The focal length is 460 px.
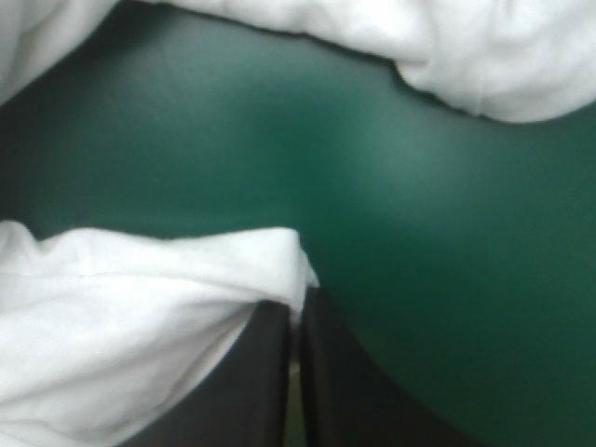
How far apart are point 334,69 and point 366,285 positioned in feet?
0.17

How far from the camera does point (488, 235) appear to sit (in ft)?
0.37

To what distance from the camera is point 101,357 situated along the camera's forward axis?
0.10 metres

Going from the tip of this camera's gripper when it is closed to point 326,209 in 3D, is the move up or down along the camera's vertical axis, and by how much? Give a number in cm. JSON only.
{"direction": "up", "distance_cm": 2.9}

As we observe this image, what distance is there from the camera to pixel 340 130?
0.354 ft

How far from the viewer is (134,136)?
0.361 ft

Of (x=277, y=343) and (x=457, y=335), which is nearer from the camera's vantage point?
(x=277, y=343)

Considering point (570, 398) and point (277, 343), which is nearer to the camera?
point (277, 343)

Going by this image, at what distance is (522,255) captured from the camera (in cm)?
11.3

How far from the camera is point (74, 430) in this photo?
0.370 ft

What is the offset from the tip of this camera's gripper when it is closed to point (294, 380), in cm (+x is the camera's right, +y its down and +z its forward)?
(-0.1, 1.6, 0.2)

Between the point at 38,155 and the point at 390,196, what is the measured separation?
0.09 metres

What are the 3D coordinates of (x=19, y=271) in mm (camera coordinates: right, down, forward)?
(-66, 17, 112)

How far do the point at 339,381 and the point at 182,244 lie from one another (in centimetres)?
5.4

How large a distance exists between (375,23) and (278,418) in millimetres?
77

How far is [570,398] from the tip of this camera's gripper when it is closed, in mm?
73

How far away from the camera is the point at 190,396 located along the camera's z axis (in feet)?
0.23

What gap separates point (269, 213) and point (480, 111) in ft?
0.18

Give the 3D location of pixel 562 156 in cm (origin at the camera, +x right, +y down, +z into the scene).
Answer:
(6.2, -1.0, 10.7)

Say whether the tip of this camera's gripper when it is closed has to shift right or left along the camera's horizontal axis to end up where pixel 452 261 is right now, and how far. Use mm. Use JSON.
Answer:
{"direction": "right", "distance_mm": 37}

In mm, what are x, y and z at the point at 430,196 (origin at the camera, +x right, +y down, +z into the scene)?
(32, -1, 109)

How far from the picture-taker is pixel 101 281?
0.11 m

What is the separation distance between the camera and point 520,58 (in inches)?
3.78
